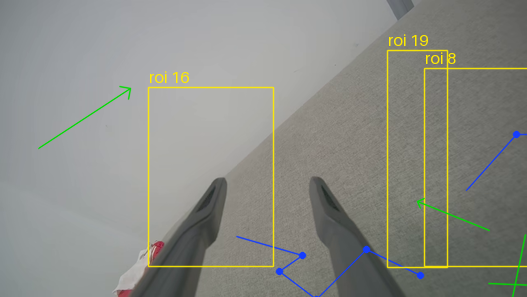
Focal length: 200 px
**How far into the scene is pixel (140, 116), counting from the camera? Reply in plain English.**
Estimated at 24.4 inches.

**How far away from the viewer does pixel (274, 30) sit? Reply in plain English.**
The depth is 20.0 inches.

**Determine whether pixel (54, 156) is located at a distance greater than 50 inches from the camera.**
No

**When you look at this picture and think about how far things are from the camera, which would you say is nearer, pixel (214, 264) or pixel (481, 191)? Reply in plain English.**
Pretty sure it's pixel (481, 191).

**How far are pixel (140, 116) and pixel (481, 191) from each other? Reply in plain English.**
Straight line: 28.5 inches.

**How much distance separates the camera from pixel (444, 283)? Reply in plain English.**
I'd estimate 4.8 inches.

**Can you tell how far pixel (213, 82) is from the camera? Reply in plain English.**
Close to 22.5 inches.

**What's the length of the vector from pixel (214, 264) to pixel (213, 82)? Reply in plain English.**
17.7 inches or so.

